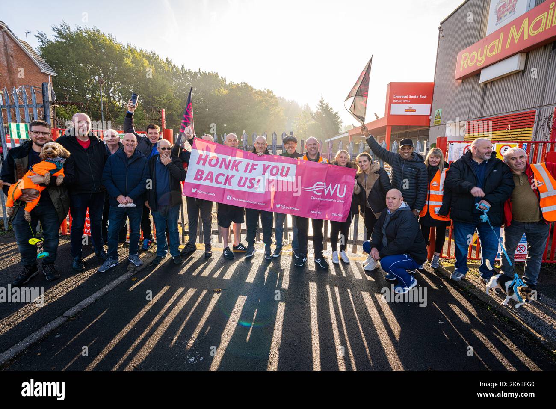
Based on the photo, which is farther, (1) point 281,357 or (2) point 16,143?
(2) point 16,143

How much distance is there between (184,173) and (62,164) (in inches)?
71.8

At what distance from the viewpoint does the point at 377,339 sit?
9.60 ft

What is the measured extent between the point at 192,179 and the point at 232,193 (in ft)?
2.65

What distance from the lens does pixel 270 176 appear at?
4.89 meters

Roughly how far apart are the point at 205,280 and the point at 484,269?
4583 mm

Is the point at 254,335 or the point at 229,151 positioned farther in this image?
the point at 229,151

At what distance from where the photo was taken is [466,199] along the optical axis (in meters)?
4.05

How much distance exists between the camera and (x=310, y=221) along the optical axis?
7504mm

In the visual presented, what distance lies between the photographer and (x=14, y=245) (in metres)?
5.36

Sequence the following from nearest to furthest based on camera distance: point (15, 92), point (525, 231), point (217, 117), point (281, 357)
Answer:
1. point (281, 357)
2. point (525, 231)
3. point (15, 92)
4. point (217, 117)

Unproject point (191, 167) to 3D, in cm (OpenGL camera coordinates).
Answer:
(-165, 70, -489)

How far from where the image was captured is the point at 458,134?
16.4 m

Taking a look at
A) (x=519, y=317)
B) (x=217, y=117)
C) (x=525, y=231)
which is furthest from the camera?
(x=217, y=117)

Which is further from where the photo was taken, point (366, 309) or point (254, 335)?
point (366, 309)

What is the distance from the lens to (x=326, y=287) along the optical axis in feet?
13.4

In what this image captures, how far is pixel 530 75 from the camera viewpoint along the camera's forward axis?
442 inches

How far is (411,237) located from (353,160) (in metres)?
2.41

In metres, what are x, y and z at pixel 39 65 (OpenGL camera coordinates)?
(-23.21, 13.55, -24.98)

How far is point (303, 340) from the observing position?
286cm

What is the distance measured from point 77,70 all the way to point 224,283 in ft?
142

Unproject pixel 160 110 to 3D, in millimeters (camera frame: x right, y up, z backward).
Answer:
(-15292, 12184, -33312)

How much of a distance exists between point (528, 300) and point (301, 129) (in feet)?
199
